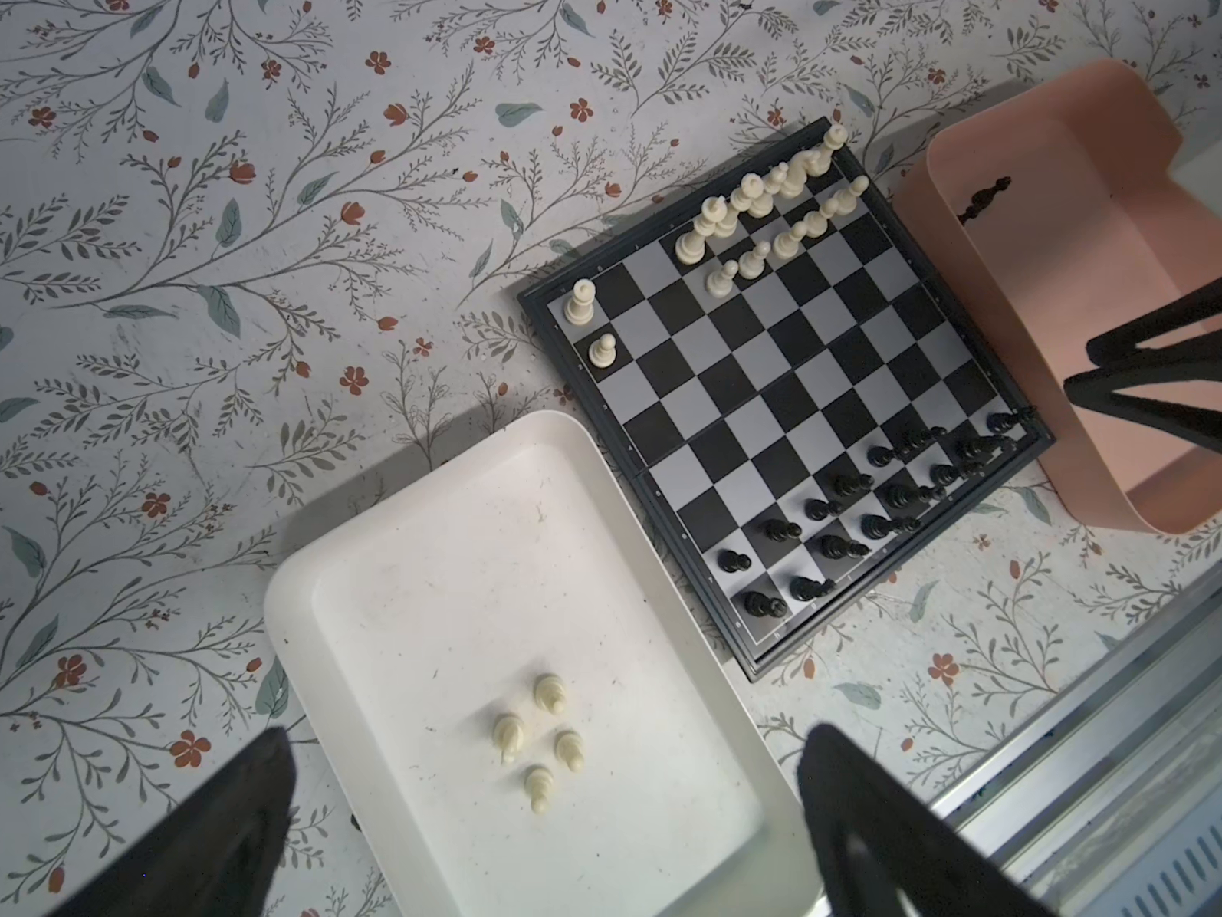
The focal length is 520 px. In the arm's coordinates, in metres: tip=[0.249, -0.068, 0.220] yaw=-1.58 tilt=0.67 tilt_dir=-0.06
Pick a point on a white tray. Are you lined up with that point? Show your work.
White tray: at (497, 576)
Spot straight below the gripper: (524, 636)
Error right in the image ≈ -0.016 m
Error up in the image ≈ 0.031 m
Image right, in the arm's axes = (cos(yaw), sin(yaw)) = (cos(-1.58), sin(-1.58)) = (-0.009, -1.000)
Image up, in the arm's axes = (-sin(yaw), cos(yaw)) = (1.000, -0.009)
Move = error right × image right + error up × image up = -0.016 × (-0.009, -1.000) + 0.031 × (1.000, -0.009) = (0.031, 0.016) m
Target = tip + move = (0.249, -0.068) + (0.031, 0.016) = (0.280, -0.052) m
Length of the move = √(0.031² + 0.016²) = 0.035 m
Lined up (within 0.02 m)? 0.035 ≥ 0.02, so no
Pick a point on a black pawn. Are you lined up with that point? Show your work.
Black pawn: at (763, 605)
Spot straight below the gripper: (524, 636)
Error right in the image ≈ 0.129 m
Error up in the image ≈ 0.016 m
Image right, in the arm's axes = (cos(yaw), sin(yaw)) = (cos(-1.58), sin(-1.58)) = (-0.009, -1.000)
Image up, in the arm's axes = (-sin(yaw), cos(yaw)) = (1.000, -0.009)
Move = error right × image right + error up × image up = 0.129 × (-0.009, -1.000) + 0.016 × (1.000, -0.009) = (0.015, -0.129) m
Target = tip + move = (0.249, -0.068) + (0.015, -0.129) = (0.264, -0.197) m
Length of the move = √(0.015² + (-0.129)²) = 0.130 m
Lined up (within 0.02 m)? 0.130 ≥ 0.02, so no
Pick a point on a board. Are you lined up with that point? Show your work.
Board: at (742, 404)
Spot straight below the gripper: (524, 636)
Error right in the image ≈ 0.130 m
Error up in the image ≈ 0.126 m
Image right, in the arm's axes = (cos(yaw), sin(yaw)) = (cos(-1.58), sin(-1.58)) = (-0.009, -1.000)
Image up, in the arm's axes = (-sin(yaw), cos(yaw)) = (1.000, -0.009)
Move = error right × image right + error up × image up = 0.130 × (-0.009, -1.000) + 0.126 × (1.000, -0.009) = (0.125, -0.131) m
Target = tip + move = (0.249, -0.068) + (0.125, -0.131) = (0.374, -0.199) m
Length of the move = √(0.125² + (-0.131)²) = 0.181 m
Lined up (within 0.02 m)? 0.181 ≥ 0.02, so no
